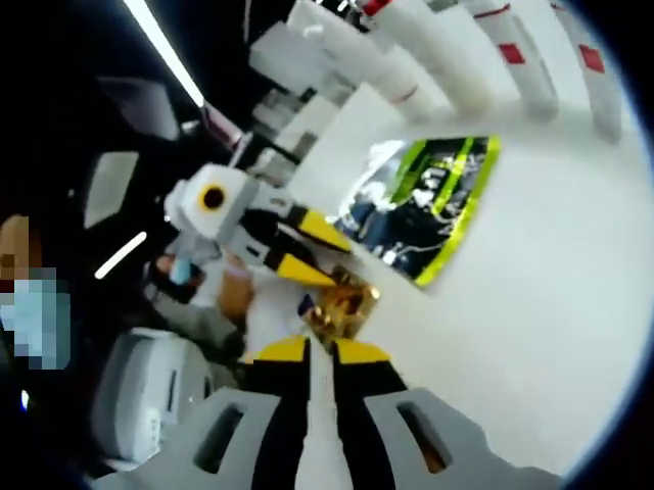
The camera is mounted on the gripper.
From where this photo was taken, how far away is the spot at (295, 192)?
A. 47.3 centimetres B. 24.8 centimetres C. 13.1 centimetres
A. 47.3 centimetres
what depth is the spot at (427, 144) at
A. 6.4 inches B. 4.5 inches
A. 6.4 inches
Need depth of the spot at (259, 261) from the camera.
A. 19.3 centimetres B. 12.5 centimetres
A. 19.3 centimetres
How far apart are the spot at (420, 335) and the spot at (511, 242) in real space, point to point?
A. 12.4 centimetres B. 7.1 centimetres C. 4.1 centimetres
B. 7.1 centimetres
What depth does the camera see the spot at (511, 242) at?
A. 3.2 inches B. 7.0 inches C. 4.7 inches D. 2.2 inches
A. 3.2 inches
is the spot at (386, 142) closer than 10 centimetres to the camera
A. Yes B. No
B. No
